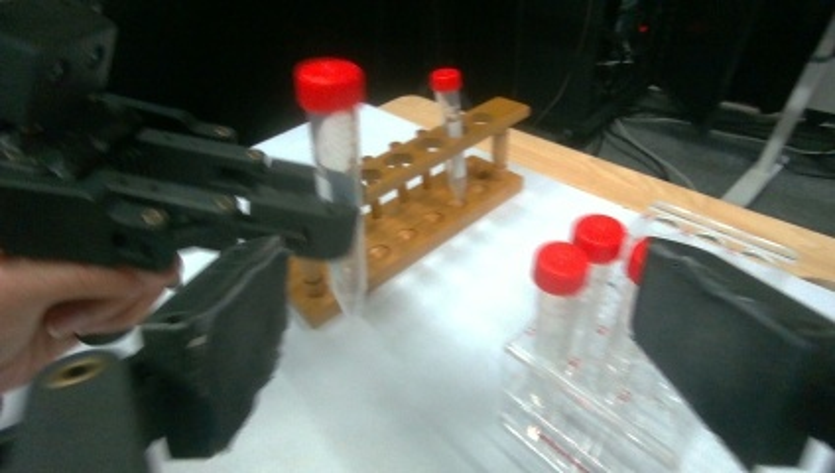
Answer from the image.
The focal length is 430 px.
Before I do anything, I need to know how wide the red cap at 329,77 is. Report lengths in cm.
2.2 centimetres.
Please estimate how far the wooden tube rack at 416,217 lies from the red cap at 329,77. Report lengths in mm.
242 millimetres.
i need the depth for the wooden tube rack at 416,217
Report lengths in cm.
37.5 centimetres.
